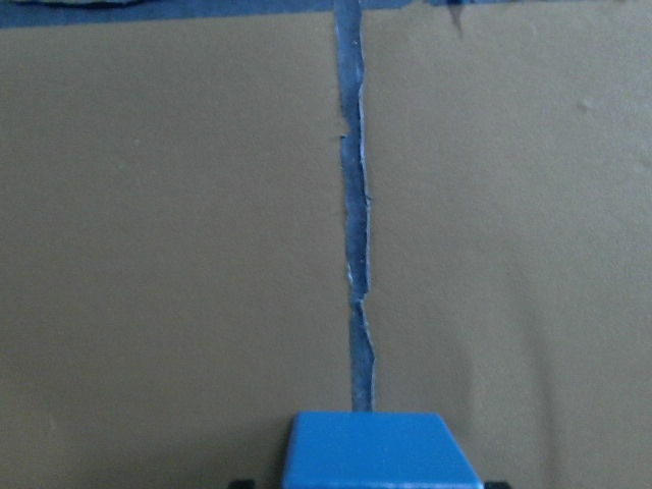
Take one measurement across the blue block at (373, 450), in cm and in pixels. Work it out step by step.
Actual size ~ 4.9 cm
Opposite edges: (289, 450), (460, 450)
Size in pixels = 460 - 289 = 171 px
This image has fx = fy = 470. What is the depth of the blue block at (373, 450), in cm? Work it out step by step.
Distance from the camera = focal length * actual size / size in pixels = 470 * 4.9 / 171 = 13.5 cm
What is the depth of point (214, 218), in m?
0.163
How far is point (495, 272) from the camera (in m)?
0.165
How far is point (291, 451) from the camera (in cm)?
13.3
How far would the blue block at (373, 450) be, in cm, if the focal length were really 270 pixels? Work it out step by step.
Distance from the camera = focal length * actual size / size in pixels = 270 * 4.9 / 171 = 7.7 cm
